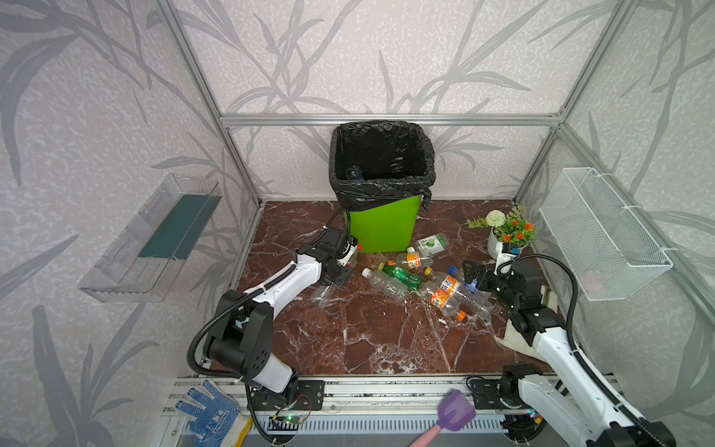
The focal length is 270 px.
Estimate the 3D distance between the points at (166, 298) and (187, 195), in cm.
34.2
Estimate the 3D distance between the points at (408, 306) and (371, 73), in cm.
77.0
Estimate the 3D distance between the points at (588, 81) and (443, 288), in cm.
79.6
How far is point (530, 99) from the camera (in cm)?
94.5
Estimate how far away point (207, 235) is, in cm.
93.8
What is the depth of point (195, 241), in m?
0.691
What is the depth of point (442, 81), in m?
0.899
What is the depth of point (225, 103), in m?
0.937
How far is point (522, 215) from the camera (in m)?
1.241
